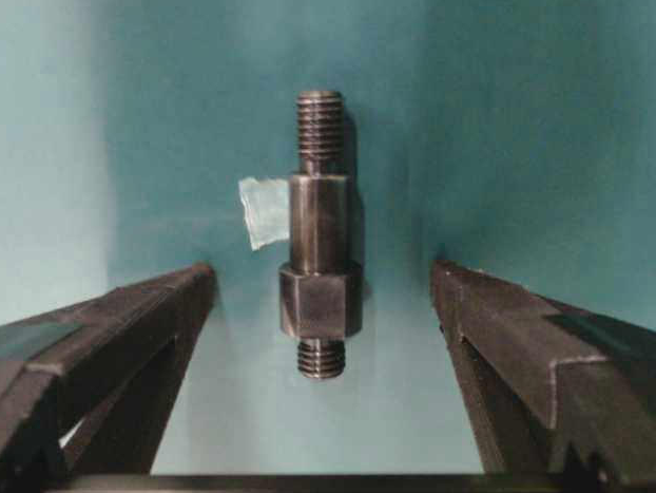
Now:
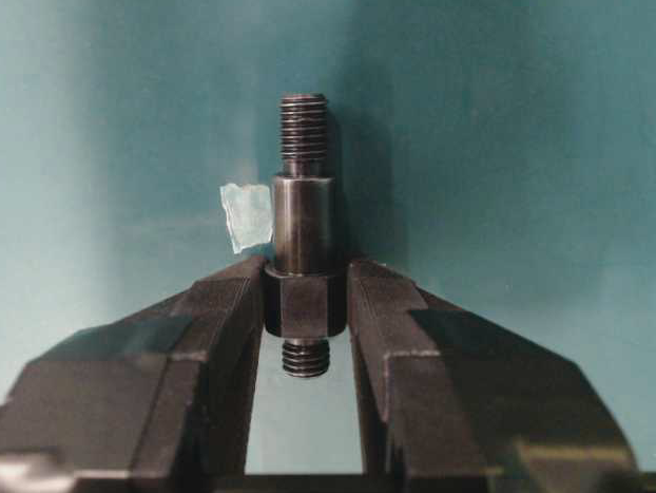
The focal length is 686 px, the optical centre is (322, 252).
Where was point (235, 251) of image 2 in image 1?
[253, 247]
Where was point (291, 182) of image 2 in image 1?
[308, 180]
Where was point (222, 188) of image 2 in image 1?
[240, 182]
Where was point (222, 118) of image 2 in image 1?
[240, 116]
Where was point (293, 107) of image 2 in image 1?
[310, 104]
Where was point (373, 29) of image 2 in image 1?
[393, 29]
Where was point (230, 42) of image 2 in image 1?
[251, 41]
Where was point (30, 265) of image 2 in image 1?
[45, 260]
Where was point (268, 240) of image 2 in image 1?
[286, 237]
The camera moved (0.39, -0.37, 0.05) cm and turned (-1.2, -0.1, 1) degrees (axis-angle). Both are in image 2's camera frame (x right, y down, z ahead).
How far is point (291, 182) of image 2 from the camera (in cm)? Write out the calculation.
Same point in image 1: (308, 180)
Lens distortion: small
With the camera's turn undone = (308, 180) rotated by (1.2, 0.1, -1) degrees = (308, 166)
Parallax in x = 308 - 291 = 17 px
Pixels from centre = 308 - 322 = -14 px
Depth = (focal length × move right - pixels from centre × move ahead) / parallax = (686 × 0.39 - (-14) × 0.05) / 17 = (267.54 - (-0.7)) / 17 = 268.24 / 17 = 15.8 cm
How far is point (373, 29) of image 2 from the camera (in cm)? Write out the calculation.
Same point in image 1: (393, 29)
Lens distortion: small
With the camera's turn undone = (393, 29) rotated by (1.2, 0.1, -1) degrees = (391, 12)
Parallax in x = 391 - 373 = 18 px
Pixels from centre = 391 - 322 = 69 px
Depth = (focal length × move right - pixels from centre × move ahead) / parallax = (686 × 0.39 - 69 × 0.05) / 18 = (267.54 - 3.45) / 18 = 264.09 / 18 = 14.7 cm
